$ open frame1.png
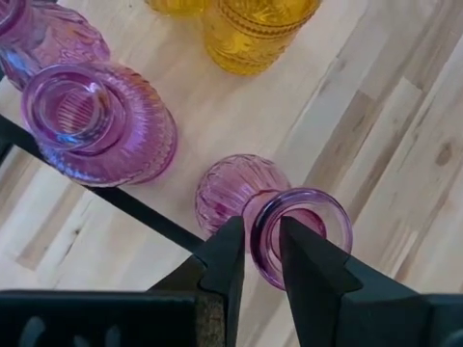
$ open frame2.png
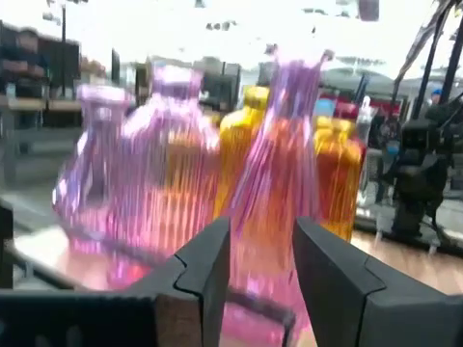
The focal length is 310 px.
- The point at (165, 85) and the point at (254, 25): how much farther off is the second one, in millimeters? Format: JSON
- {"value_mm": 4888}
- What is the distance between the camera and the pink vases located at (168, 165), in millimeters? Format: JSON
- {"value_mm": 169}
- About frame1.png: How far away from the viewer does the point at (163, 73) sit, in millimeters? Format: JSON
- {"value_mm": 237}
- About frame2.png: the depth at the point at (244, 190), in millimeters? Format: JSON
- {"value_mm": 170}
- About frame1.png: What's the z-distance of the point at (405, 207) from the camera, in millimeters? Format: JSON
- {"value_mm": 414}
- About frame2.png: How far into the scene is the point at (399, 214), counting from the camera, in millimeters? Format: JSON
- {"value_mm": 689}
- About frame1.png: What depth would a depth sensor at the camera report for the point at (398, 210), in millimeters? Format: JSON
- {"value_mm": 413}
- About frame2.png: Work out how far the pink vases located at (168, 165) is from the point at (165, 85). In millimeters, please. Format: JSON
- {"value_mm": 43}
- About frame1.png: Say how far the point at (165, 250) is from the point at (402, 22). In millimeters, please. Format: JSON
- {"value_mm": 430}
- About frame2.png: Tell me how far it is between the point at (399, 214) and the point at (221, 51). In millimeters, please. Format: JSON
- {"value_mm": 5004}
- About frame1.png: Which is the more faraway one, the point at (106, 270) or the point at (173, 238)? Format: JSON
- {"value": "point at (106, 270)"}
